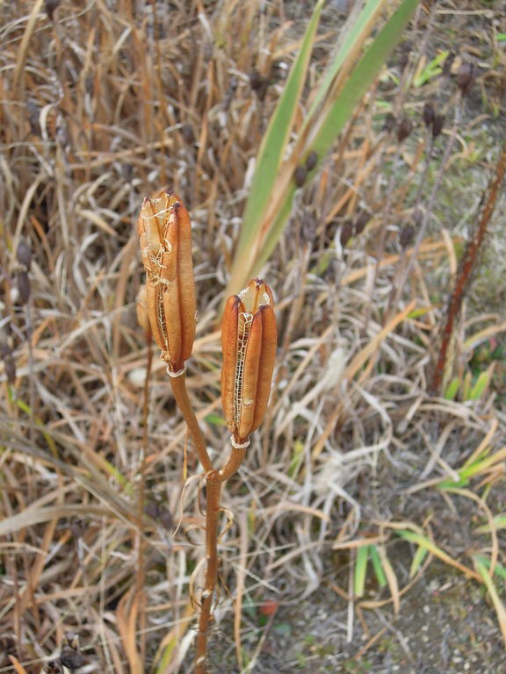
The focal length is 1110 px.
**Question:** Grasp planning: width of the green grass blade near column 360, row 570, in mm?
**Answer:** 7

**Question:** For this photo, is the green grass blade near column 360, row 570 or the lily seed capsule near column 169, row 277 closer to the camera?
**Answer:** lily seed capsule

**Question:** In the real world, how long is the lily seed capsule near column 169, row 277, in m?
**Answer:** 0.056

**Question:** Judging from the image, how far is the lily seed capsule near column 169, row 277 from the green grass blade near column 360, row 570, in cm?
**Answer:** 36.3

